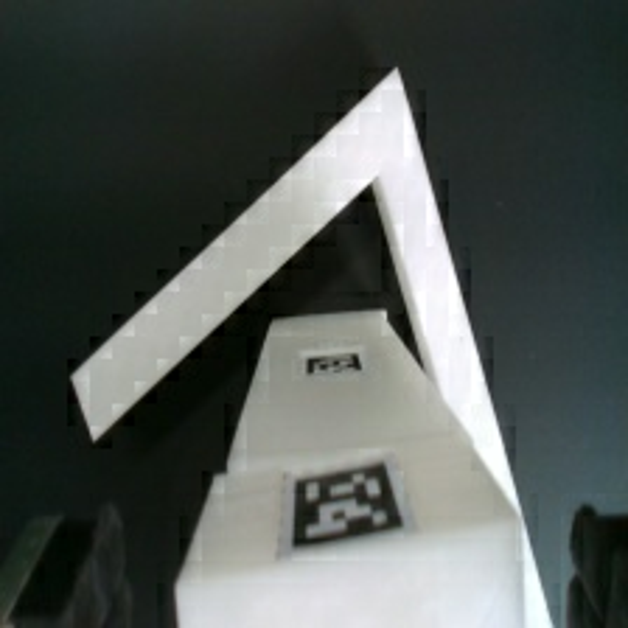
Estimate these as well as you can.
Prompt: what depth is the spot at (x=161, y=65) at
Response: The spot at (x=161, y=65) has a depth from the camera of 22.4 cm.

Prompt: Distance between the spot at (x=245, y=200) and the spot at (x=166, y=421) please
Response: The vector from the spot at (x=245, y=200) to the spot at (x=166, y=421) has a length of 7.9 cm.

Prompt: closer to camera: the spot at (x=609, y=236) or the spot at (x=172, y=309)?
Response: Between the spot at (x=609, y=236) and the spot at (x=172, y=309), the one closer to the camera is the spot at (x=172, y=309).

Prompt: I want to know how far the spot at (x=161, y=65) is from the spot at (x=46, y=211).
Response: The distance of the spot at (x=161, y=65) from the spot at (x=46, y=211) is about 7.3 cm.

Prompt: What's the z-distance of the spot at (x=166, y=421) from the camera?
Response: The spot at (x=166, y=421) appears at a camera distance of 23.7 cm.

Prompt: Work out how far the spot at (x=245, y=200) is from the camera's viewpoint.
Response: From the lens, the spot at (x=245, y=200) is about 23.0 cm away.

